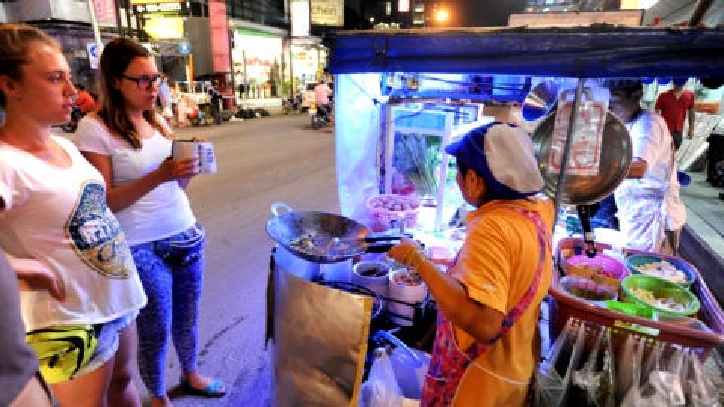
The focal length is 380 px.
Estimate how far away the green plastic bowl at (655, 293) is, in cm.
181.4
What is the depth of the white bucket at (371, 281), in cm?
246.3
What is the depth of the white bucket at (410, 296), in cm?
237.3
